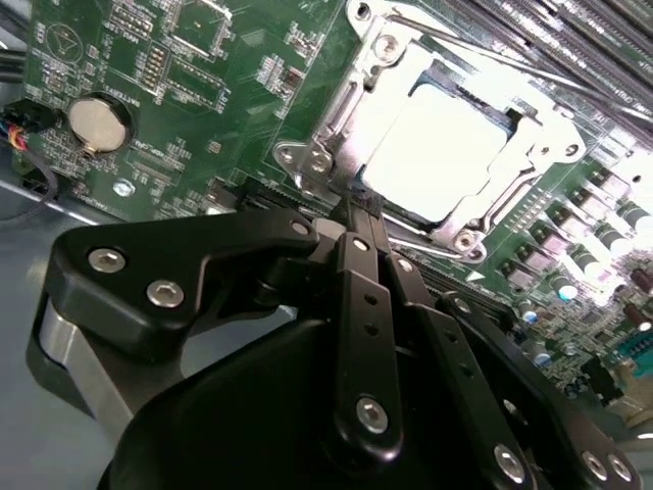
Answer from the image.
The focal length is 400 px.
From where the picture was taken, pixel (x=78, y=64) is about 14.2 cm away.
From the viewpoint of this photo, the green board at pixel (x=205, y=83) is 14.4 cm away.
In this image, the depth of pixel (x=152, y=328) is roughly 6.6 cm.
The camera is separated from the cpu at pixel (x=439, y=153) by 14.7 cm.
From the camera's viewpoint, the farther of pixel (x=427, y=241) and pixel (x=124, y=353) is pixel (x=427, y=241).
